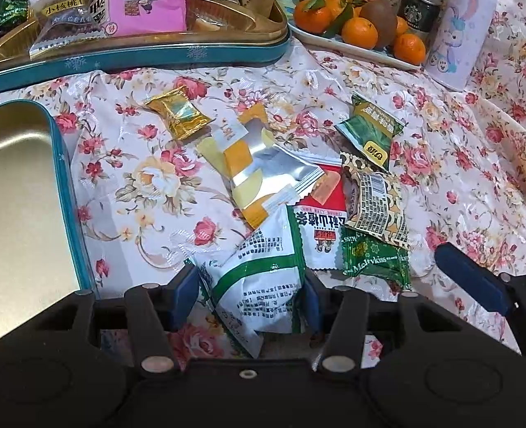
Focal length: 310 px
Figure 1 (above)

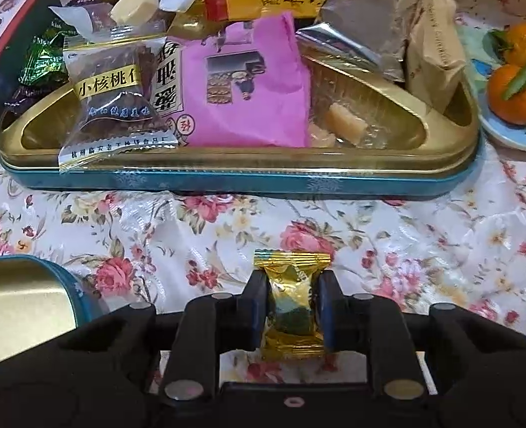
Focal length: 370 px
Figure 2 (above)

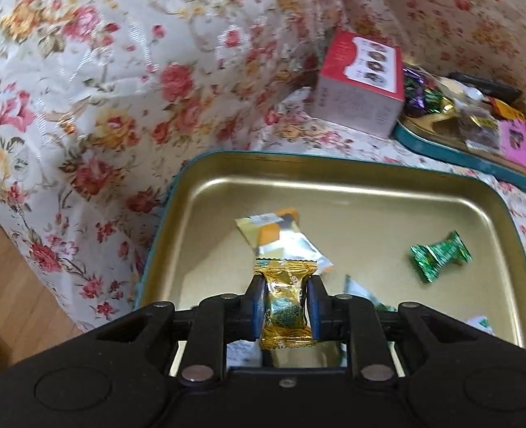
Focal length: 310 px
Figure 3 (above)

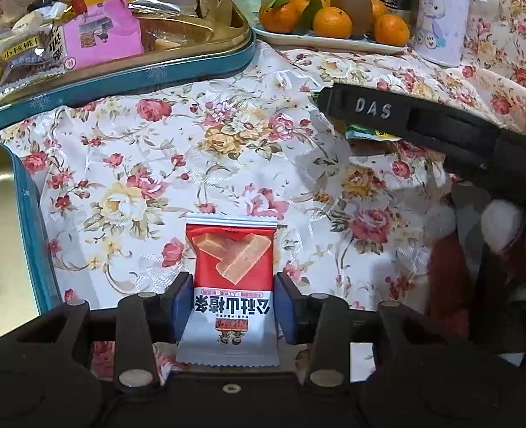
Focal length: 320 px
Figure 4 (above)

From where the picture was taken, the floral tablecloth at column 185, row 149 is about twenty-one centimetres away.
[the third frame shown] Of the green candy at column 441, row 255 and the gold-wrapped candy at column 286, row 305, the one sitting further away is the green candy.
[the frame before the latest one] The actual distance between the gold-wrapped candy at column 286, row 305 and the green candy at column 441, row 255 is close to sixteen centimetres.
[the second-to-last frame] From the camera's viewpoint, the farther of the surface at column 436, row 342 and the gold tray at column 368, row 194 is the gold tray at column 368, row 194.
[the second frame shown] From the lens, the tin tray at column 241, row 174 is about eighteen centimetres away.
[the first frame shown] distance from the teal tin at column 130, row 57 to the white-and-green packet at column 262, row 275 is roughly nineteen centimetres
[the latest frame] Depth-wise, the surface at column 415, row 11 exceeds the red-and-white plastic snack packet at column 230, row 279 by eighteen centimetres.
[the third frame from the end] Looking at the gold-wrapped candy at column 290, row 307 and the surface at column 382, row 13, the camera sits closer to the gold-wrapped candy at column 290, row 307.
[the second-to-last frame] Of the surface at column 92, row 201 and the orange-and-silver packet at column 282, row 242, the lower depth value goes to the surface at column 92, row 201.
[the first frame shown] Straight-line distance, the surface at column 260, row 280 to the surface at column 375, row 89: twenty-four centimetres.
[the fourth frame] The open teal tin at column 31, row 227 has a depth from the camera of fourteen centimetres.
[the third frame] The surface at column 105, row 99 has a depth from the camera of fifteen centimetres.
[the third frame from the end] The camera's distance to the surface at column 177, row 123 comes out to eighteen centimetres.
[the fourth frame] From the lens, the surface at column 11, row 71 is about eighteen centimetres away.
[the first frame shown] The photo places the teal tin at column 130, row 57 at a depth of twenty centimetres.
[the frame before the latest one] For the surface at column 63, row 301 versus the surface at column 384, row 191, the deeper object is the surface at column 384, row 191.
